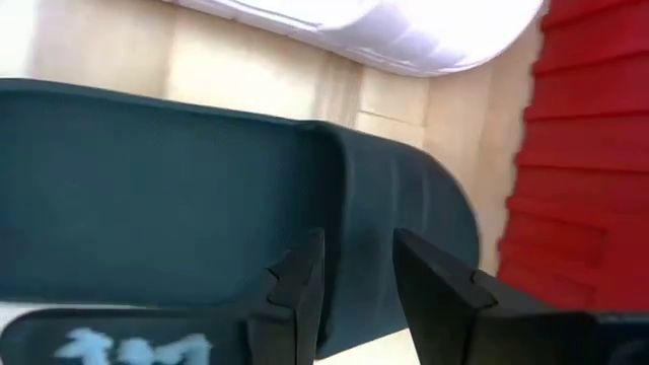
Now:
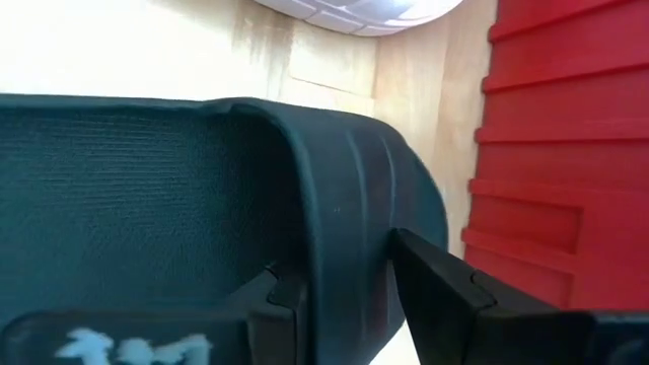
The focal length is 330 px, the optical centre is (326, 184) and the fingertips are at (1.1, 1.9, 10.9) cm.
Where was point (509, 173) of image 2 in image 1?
[543, 194]
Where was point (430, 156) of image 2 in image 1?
[470, 176]
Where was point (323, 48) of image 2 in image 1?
[387, 87]
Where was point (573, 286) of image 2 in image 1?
[595, 296]
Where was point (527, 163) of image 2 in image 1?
[560, 186]
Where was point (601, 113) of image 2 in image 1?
[627, 148]
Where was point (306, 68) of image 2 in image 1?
[372, 102]
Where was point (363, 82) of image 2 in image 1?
[416, 114]
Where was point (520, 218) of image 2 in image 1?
[551, 234]
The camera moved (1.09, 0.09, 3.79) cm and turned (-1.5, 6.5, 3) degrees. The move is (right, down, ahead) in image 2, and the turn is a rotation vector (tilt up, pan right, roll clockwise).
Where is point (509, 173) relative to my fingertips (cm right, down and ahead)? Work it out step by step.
Match in image 1: (543, 194)
Lens distortion: small
With the camera's turn undone = (543, 194) rotated by (1.5, -6.5, -3) degrees = (493, 175)
Disparity in x = 493 - 509 = -16 px
Pixels from centre = 493 - 326 = 167 px
Depth = (focal length * move right - pixels from centre * move ahead) / disparity = (330 * 1.09 - 167 * 3.79) / (-16) = (359.7 - 632.93) / (-16) = -273.23 / (-16) = 17.1 cm
Right of the camera = (x - centre x) * depth / focal length = (509 - 326) * 17.1 / 330 = 9.5 cm
Down from the camera = (y - centre y) * depth / focal length = (173 - 184) * 17.1 / 330 = -0.6 cm
From the fingertips = (right, down, depth) - fingertips = (9.5, -0.6, 17.1) - (1.1, 1.9, 10.9) = (8.4, -2.5, 6.2) cm
Would the fingertips close on that exact spot? no
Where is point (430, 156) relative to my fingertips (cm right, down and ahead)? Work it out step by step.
Match in image 1: (470, 176)
Lens distortion: small
With the camera's turn undone = (470, 176) rotated by (1.5, -6.5, -3) degrees = (427, 162)
Disparity in y = 162 - 156 = 6 px, too small to triangulate
Depth by eye ≈ 18.5 cm
Right of the camera = (x - centre x) * depth / focal length = (430 - 326) * 18.5 / 330 = 5.8 cm
Down from the camera = (y - centre y) * depth / focal length = (156 - 184) * 18.5 / 330 = -1.6 cm
From the fingertips = (right, down, depth) - fingertips = (5.8, -1.6, 18.5) - (1.1, 1.9, 10.9) = (4.7, -3.5, 7.6) cm
Would the fingertips close on that exact spot? no
